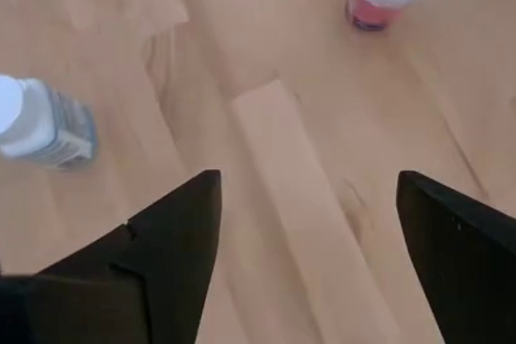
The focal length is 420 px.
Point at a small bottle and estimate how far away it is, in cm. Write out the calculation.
Position in the image: (24, 117)
Edges: (22, 157), (39, 81)
Span in pixels = sqrt((39 - 22)^2 + (157 - 81)^2) = 78 px
Actual span: about 4.9 cm
Distance from the camera = focal length * actual span / span in pixels = 420 * 4.9 / 78 = 26.4 cm
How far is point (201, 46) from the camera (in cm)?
33.5
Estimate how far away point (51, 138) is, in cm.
26.6
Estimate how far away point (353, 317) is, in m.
0.269
